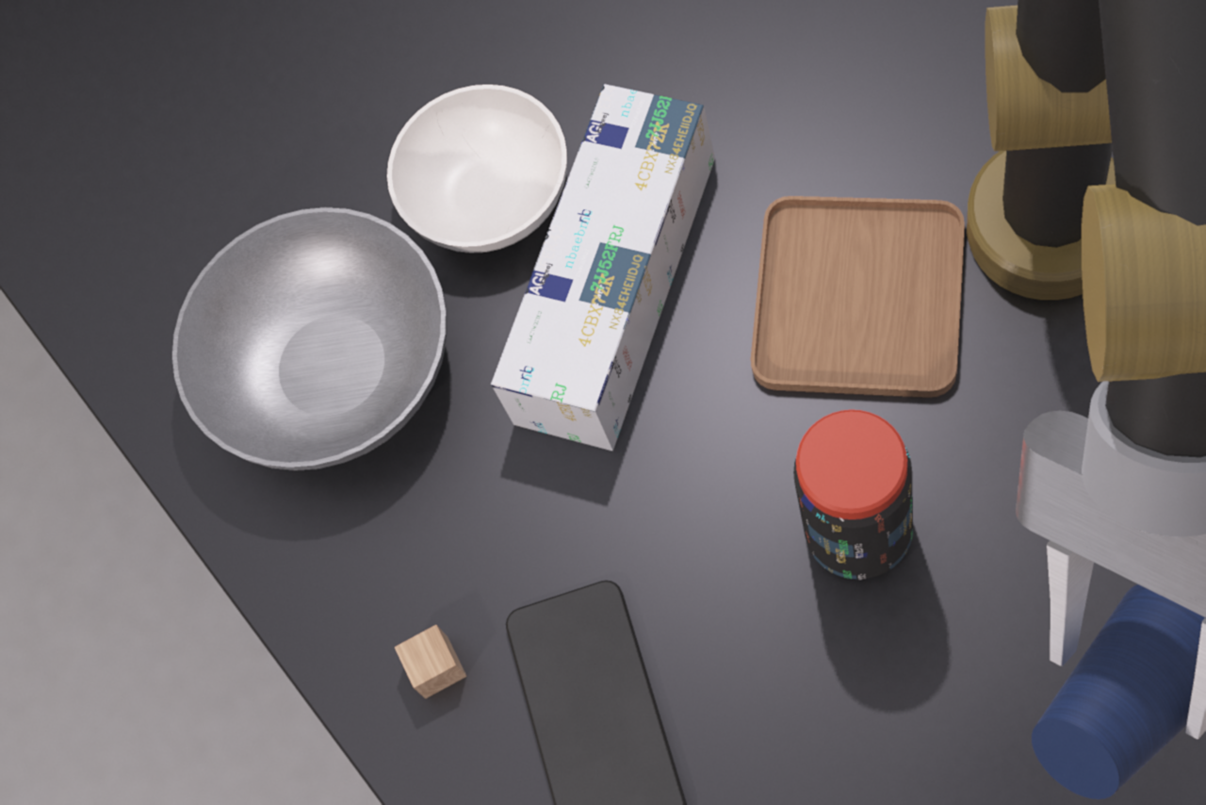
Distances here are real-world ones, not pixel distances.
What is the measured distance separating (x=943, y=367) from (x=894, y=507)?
6.63 inches

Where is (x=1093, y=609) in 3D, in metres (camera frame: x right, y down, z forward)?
(0.291, 0.123, 1.091)

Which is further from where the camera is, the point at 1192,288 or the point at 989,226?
the point at 989,226

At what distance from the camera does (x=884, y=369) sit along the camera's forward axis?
116.6 cm

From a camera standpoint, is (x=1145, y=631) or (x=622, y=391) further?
(x=622, y=391)

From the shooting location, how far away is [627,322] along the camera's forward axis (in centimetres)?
113.6

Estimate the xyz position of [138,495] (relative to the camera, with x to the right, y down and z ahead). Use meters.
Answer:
(-0.523, 0.105, 2.077)

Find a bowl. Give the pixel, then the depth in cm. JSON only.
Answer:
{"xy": [478, 168], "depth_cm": 126.8}

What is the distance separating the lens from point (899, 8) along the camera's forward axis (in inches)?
49.83

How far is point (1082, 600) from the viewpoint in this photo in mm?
896

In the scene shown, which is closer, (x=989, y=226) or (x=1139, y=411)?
(x=1139, y=411)

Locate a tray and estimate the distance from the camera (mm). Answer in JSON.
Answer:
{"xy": [858, 296], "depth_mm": 1187}

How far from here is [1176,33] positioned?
2.274 ft

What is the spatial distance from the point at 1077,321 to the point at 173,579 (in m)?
1.190

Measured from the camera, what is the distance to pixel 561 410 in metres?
1.135

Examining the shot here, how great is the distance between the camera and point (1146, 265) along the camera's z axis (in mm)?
704

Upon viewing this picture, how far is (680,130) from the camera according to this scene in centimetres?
117.6

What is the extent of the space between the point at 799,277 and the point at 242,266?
370 mm

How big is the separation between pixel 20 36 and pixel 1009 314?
758mm
